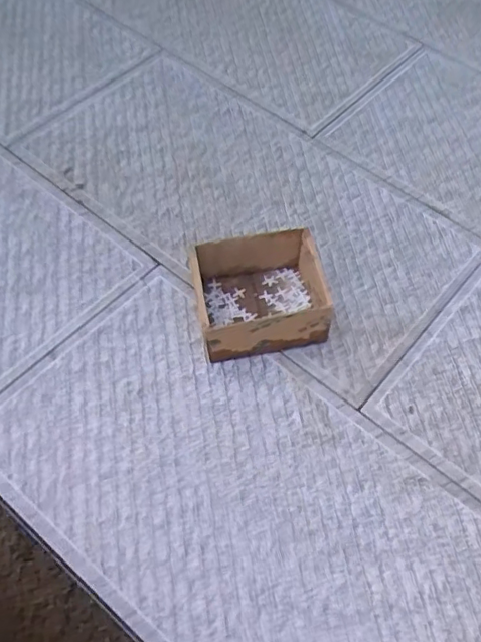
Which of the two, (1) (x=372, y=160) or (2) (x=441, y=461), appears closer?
(2) (x=441, y=461)

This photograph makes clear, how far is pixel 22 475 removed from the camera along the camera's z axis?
57.1 centimetres

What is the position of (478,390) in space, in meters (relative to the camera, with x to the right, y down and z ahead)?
(0.266, 0.078, 0.613)

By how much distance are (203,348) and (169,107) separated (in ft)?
1.34

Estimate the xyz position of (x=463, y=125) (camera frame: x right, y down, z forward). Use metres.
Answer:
(0.332, -0.291, 0.836)

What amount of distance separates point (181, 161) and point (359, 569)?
22.20 inches

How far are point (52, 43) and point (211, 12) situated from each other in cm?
26.8

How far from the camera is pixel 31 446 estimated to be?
587 millimetres

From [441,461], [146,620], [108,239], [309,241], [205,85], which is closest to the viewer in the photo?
[146,620]

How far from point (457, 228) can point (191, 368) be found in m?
0.40

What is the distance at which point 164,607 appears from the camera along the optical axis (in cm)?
50.4

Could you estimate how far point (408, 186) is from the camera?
77.9 centimetres

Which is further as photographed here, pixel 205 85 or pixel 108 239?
pixel 205 85

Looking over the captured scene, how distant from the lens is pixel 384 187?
0.78 m

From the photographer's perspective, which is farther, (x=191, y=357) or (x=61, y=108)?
(x=61, y=108)

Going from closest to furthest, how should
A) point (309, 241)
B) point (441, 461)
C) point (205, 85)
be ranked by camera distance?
point (441, 461) < point (309, 241) < point (205, 85)

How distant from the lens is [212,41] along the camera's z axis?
0.95m

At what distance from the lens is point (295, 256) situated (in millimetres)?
672

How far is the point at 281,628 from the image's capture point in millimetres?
492

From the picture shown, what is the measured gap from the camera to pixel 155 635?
1.619ft

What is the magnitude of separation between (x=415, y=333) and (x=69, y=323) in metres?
0.40

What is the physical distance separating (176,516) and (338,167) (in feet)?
1.69

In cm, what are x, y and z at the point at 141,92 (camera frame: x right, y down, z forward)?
(-14.3, -33.6, 87.0)
